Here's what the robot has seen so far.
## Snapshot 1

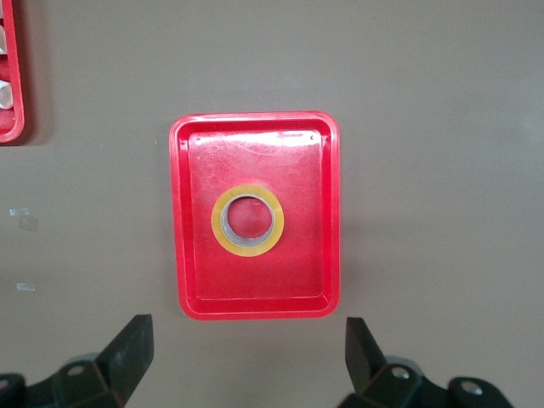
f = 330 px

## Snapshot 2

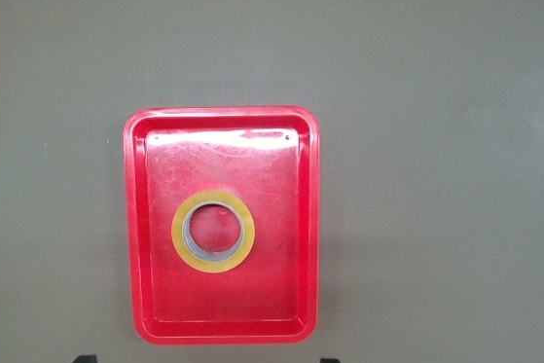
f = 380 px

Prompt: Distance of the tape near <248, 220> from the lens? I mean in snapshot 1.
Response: 550 millimetres.

